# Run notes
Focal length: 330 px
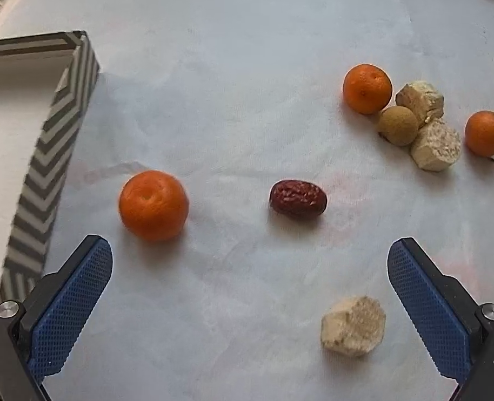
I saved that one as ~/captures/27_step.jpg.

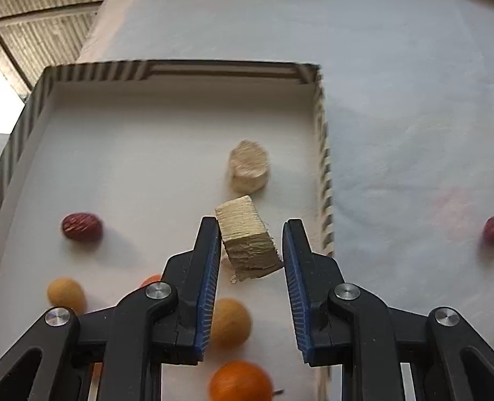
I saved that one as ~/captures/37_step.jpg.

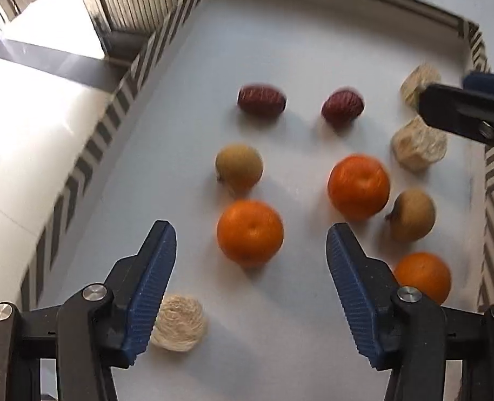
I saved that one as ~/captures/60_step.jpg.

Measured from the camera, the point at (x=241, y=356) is 15.6 centimetres away.
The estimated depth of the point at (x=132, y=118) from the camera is 18.8 centimetres.
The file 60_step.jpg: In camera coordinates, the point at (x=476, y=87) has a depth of 12.9 centimetres.
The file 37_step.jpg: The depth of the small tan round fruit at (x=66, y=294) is 17.1 centimetres.
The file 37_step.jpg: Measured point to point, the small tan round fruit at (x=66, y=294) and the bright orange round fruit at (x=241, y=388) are 11.1 centimetres apart.
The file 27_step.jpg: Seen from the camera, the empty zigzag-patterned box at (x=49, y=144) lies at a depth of 14.8 centimetres.
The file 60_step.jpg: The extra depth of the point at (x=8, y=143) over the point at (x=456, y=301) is 90.4 centimetres.
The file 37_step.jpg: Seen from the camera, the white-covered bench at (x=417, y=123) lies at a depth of 23.7 centimetres.
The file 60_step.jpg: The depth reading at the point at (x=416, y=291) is 8.0 centimetres.
